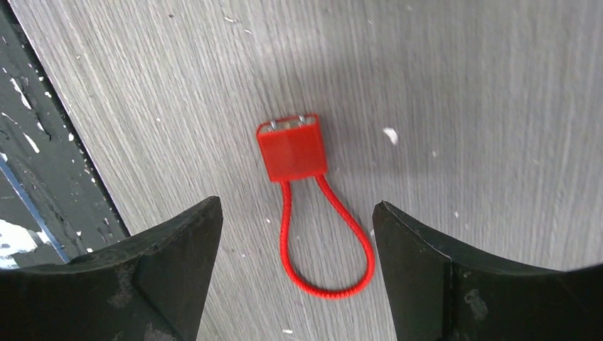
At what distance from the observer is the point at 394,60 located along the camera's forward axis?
15.5 cm

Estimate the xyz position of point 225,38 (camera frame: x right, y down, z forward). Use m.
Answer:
(-0.041, -0.069, 0.159)

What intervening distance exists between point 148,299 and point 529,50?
0.617 ft

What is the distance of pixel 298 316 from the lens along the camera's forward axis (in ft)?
0.803

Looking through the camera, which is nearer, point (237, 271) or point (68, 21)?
point (68, 21)

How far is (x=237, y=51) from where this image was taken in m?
0.161

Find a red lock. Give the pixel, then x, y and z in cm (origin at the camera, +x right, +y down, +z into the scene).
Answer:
[292,148], at (-0.6, -1.2, 16.1)

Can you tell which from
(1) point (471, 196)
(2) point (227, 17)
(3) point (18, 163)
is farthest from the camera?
(3) point (18, 163)

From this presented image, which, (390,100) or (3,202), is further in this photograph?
(3,202)

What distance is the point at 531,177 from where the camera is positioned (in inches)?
6.86

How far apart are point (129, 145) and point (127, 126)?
0.042 ft

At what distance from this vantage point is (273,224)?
208 millimetres

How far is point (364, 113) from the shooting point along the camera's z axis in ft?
0.553

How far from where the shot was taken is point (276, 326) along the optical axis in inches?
9.95

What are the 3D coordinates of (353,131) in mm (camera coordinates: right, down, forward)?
(28, -23, 173)

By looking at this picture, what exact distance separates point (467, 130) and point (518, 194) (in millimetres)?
53

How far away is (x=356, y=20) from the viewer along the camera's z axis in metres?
0.149

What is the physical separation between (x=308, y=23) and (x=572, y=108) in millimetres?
142
